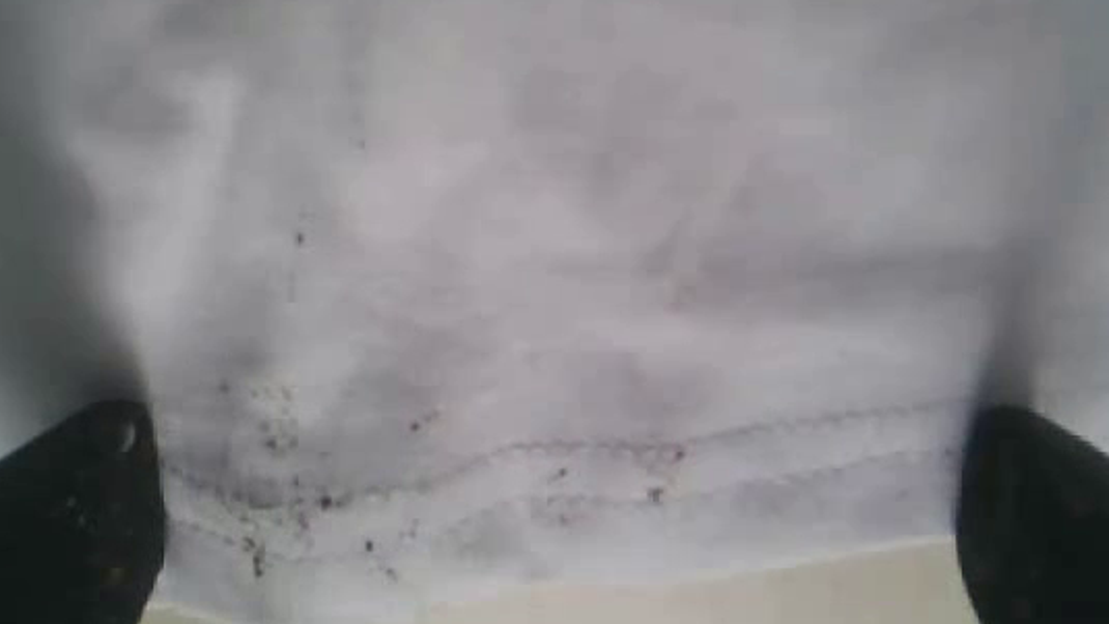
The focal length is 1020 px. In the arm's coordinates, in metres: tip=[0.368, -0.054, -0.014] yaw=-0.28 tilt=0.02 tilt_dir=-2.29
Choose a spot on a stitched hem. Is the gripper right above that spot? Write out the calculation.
Stitched hem: pixel (569, 500)
Spot straight below the gripper: (556, 470)
Gap right in the picture ≈ 0.001 m
Gap up in the picture ≈ -0.003 m
Picture right, in the arm's axes = (cos(yaw), sin(yaw)) = (cos(-0.28), sin(-0.28)) = (0.961, -0.276)
Picture up, in the arm's axes = (-sin(yaw), cos(yaw)) = (0.276, 0.961)
Move = gap right · picture right + gap up · picture up = 0.001 · (0.961, -0.276) + (-0.003) · (0.276, 0.961) = (0.000, -0.003) m
Goal = tip + move = (0.368, -0.054) + (0.000, -0.003) = (0.368, -0.057) m
Length of the move = √(0.000² + (-0.003)²) = 0.003 m
Lined up (within 0.02 m)? 0.003 < 0.02, so yes
